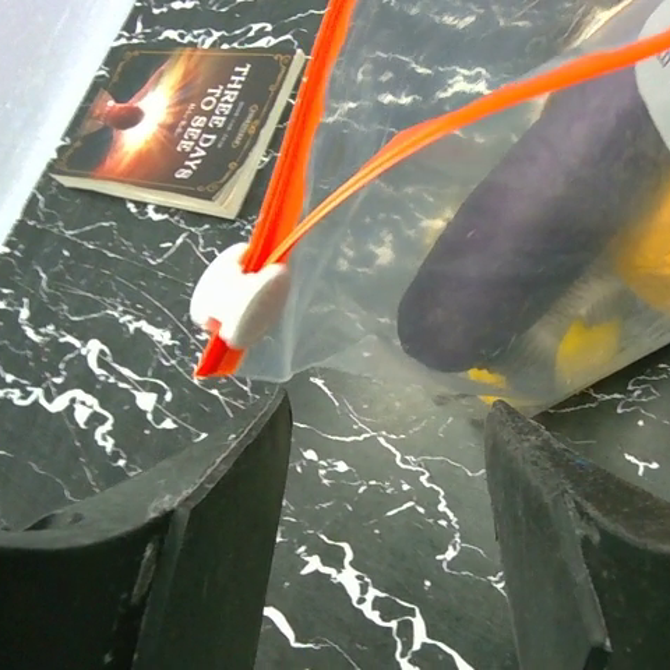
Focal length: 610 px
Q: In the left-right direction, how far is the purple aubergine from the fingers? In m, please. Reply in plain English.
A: With respect to the gripper tips, the lateral displacement of the purple aubergine is 0.056 m to the right.
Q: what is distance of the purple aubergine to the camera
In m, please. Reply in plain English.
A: In this image, the depth of the purple aubergine is roughly 0.177 m.
